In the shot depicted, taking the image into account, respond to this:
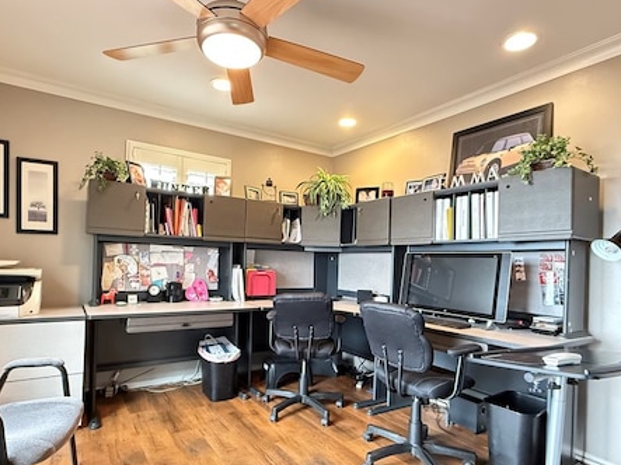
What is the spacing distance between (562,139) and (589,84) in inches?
18.6

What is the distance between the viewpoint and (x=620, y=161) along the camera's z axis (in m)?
2.31

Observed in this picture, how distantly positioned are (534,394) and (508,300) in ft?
2.00

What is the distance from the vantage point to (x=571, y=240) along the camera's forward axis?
7.38ft

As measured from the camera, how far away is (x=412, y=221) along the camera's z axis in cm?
301

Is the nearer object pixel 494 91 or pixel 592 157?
pixel 592 157

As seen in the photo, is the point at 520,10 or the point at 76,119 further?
the point at 76,119

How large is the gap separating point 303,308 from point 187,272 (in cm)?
143

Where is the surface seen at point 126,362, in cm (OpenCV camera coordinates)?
(-161, 114, 293)

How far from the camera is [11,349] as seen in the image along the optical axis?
2.01 m

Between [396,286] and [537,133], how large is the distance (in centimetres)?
154

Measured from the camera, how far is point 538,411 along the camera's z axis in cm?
211

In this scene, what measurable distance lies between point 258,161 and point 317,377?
2.38 m

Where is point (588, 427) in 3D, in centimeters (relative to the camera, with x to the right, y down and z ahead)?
(171, 122, 223)

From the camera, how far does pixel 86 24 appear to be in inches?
84.1

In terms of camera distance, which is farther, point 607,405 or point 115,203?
point 115,203

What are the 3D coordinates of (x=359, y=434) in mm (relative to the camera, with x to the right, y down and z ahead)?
(325, 1380, 2326)

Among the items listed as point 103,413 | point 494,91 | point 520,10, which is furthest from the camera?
point 494,91

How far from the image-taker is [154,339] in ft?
10.1

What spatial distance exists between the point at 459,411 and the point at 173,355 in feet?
8.04

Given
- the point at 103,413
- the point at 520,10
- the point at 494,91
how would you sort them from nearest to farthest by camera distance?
1. the point at 520,10
2. the point at 103,413
3. the point at 494,91

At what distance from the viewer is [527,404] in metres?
2.18

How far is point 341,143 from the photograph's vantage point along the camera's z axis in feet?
14.1
